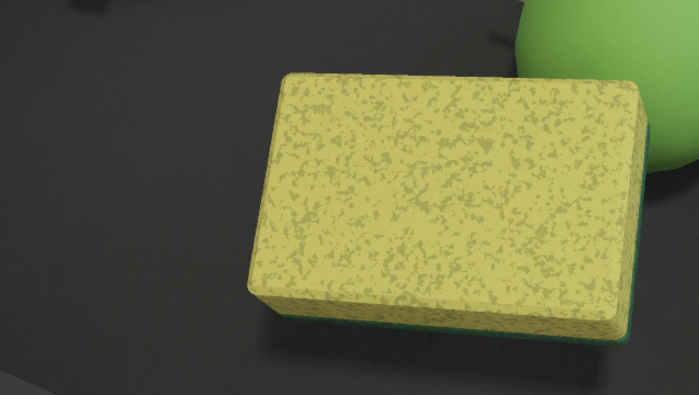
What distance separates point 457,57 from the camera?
49.0 centimetres

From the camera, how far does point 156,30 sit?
1.662ft

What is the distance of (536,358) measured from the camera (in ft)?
1.514

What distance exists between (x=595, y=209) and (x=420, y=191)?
45 mm

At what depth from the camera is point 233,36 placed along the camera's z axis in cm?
50.2

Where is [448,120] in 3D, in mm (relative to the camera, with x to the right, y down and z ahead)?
(26, -20, 398)

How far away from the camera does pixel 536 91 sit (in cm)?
39.4

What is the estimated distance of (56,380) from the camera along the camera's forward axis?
0.480 metres

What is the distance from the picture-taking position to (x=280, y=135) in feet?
1.349

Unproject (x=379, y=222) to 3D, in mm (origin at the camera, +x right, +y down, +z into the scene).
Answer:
(8, 6, 395)

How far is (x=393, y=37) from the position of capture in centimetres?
49.5

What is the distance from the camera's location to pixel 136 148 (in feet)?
1.629

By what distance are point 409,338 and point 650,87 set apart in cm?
11.2

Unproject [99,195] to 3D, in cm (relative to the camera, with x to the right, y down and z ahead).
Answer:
(-8.1, -0.1, 49.4)
